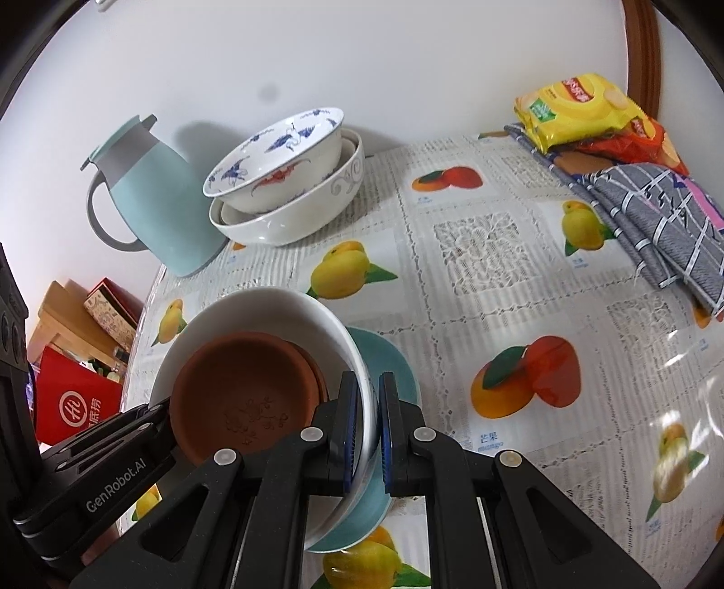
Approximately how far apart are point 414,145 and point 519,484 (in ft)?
1.387

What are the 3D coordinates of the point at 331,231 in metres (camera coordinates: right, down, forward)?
(-0.039, -0.084, 0.293)

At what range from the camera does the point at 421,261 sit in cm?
23.7

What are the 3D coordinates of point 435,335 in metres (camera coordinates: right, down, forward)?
(0.049, 0.019, 0.200)

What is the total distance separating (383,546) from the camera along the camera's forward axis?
13.1 cm

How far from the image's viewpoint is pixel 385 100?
0.314m

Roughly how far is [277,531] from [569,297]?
234 mm

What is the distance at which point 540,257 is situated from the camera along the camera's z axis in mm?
207

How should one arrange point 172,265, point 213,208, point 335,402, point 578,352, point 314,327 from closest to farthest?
point 335,402 < point 314,327 < point 578,352 < point 213,208 < point 172,265

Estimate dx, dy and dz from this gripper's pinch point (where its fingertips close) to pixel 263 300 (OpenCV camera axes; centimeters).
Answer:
(-5.7, -4.1, 1.3)

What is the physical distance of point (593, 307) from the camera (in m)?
0.170

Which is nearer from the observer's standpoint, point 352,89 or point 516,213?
point 516,213

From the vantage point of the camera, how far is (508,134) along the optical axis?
1.064 feet

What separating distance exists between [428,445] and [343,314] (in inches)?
6.50

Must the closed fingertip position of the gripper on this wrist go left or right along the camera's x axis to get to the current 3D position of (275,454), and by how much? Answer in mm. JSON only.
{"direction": "left", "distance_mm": 27}

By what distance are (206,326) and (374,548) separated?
0.575 feet

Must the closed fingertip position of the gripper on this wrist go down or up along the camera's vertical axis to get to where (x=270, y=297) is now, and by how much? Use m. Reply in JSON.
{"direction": "up", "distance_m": 0.043}

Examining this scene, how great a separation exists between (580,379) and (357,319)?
178mm

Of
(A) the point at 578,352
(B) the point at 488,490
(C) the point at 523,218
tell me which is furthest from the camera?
(C) the point at 523,218

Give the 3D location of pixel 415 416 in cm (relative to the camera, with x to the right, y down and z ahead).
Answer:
(1.6, 3.7, 9.0)

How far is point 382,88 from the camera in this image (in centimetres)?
29.9

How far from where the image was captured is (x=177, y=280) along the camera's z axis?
1.159 ft

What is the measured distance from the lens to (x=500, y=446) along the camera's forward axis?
147 mm

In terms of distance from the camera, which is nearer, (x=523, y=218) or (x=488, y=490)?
(x=488, y=490)

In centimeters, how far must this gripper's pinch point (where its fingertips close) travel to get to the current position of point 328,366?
2.2

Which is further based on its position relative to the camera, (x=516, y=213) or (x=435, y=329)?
(x=516, y=213)

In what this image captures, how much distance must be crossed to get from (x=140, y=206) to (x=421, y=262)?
33.8cm
